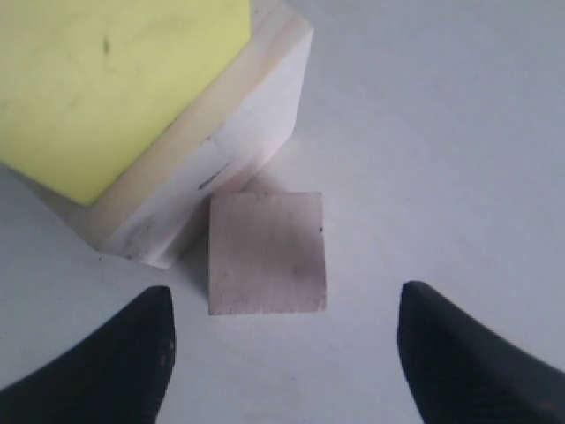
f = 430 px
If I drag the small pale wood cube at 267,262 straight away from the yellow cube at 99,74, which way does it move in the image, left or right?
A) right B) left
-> A) right
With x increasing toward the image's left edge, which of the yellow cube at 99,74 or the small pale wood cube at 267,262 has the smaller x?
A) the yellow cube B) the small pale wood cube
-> B) the small pale wood cube
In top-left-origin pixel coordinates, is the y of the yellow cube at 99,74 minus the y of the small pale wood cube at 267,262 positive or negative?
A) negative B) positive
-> A) negative
